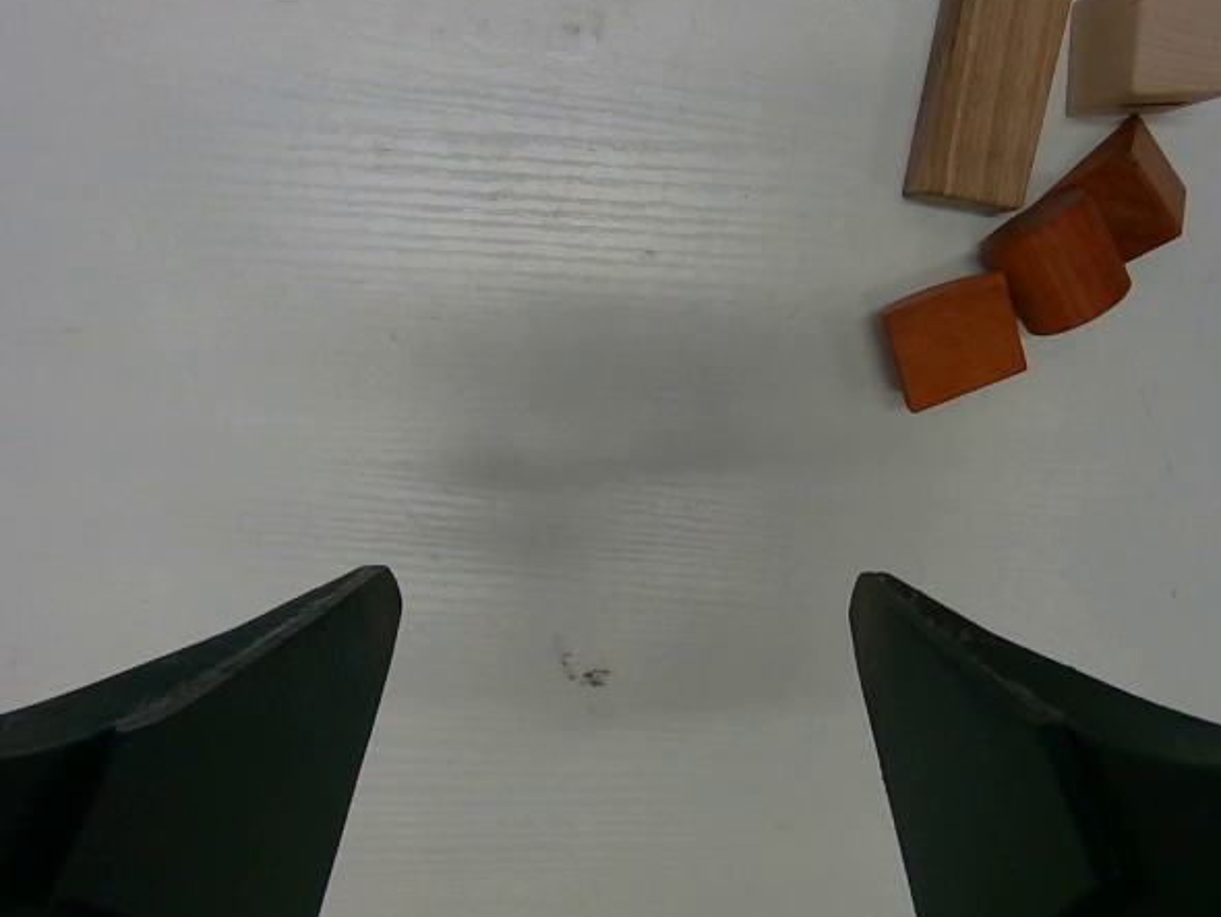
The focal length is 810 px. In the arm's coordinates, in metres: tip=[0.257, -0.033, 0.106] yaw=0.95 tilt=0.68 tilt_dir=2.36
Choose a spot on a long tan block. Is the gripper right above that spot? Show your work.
Long tan block: at (992, 92)
Spot straight below the gripper: (595, 485)
Gap right in the image ~ 0.105 m
Gap up in the image ~ 0.107 m
Image right, in the arm's axes = (cos(yaw), sin(yaw)) = (cos(0.95), sin(0.95)) = (0.582, 0.813)
Image up, in the arm's axes = (-sin(yaw), cos(yaw)) = (-0.813, 0.582)
Move = gap right * image right + gap up * image up = 0.105 * (0.582, 0.813) + 0.107 * (-0.813, 0.582) = (-0.026, 0.148) m
Goal = tip + move = (0.257, -0.033) + (-0.026, 0.148) = (0.231, 0.115) m
Distance to move = sqrt((-0.026)**2 + 0.148**2) = 0.150 m
Lined up (within 0.02 m)? 0.150 >= 0.02, so no
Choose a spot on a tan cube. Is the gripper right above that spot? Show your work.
Tan cube: at (1164, 44)
Spot straight below the gripper: (595, 485)
Gap right in the image ~ 0.140 m
Gap up in the image ~ 0.115 m
Image right, in the arm's axes = (cos(yaw), sin(yaw)) = (cos(0.95), sin(0.95)) = (0.582, 0.813)
Image up, in the arm's axes = (-sin(yaw), cos(yaw)) = (-0.813, 0.582)
Move = gap right * image right + gap up * image up = 0.140 * (0.582, 0.813) + 0.115 * (-0.813, 0.582) = (-0.012, 0.181) m
Goal = tip + move = (0.257, -0.033) + (-0.012, 0.181) = (0.245, 0.148) m
Distance to move = sqrt((-0.012)**2 + 0.181**2) = 0.181 m
Lined up (within 0.02 m)? 0.181 >= 0.02, so no
